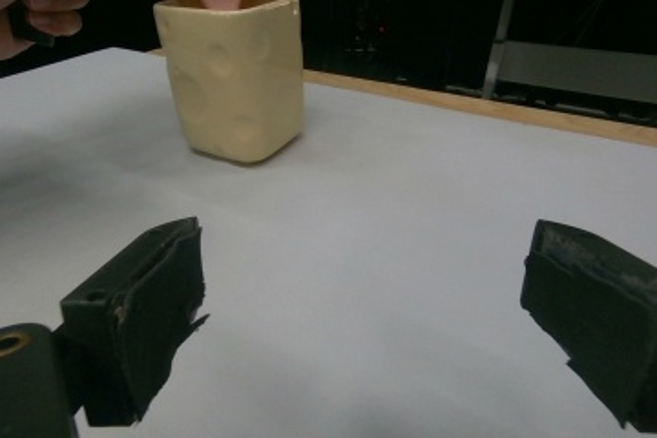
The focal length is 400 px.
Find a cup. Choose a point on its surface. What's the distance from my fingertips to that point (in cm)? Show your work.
Where the fingertips would meet: at (353, 242), depth ~ 11.2 cm
Cup: at (232, 50), depth ~ 25.2 cm
Ahead = object depth - fingertip depth = 25.2 - 11.2 = 14.0 cm
Right of the fingertips ~ -6.6 cm
Down from the fingertips ~ -11.4 cm
Distance = sqrt(ahead**2 + right**2 + down**2) = sqrt(14.0**2 + (-6.6)**2 + (-11.4)**2) = 19.2 cm
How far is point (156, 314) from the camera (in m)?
0.071
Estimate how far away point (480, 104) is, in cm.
45.0
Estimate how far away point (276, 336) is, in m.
0.185
